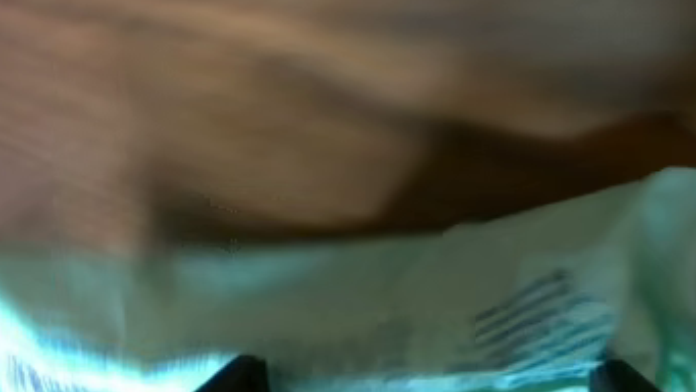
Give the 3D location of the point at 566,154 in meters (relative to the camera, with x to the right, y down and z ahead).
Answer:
(0.036, -0.007, 0.105)

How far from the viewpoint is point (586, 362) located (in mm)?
102

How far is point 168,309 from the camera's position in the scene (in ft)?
0.482

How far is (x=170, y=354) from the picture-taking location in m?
0.144

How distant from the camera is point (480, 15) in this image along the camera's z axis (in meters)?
0.103

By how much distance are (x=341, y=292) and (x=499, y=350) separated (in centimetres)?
3.2

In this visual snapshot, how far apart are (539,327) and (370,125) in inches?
1.82

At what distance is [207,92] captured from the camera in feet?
0.447

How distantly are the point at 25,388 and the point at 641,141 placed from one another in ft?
0.480

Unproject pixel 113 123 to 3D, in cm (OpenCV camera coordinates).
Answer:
(-5.1, -1.6, 15.3)

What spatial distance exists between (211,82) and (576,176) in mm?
73

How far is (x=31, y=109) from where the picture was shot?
164 mm

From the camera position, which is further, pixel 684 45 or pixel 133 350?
pixel 133 350

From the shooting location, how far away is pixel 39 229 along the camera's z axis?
180mm

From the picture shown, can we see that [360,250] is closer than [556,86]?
No

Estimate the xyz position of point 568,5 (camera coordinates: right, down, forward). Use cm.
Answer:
(3.3, -2.9, 9.5)

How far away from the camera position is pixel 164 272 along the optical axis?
154 mm

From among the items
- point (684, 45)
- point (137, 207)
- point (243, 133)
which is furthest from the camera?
point (137, 207)

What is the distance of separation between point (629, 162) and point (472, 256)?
30 mm

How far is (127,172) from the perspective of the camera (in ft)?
0.514

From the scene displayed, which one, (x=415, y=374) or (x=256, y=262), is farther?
(x=256, y=262)

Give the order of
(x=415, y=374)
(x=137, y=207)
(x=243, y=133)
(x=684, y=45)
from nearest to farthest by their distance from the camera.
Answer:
(x=684, y=45), (x=415, y=374), (x=243, y=133), (x=137, y=207)
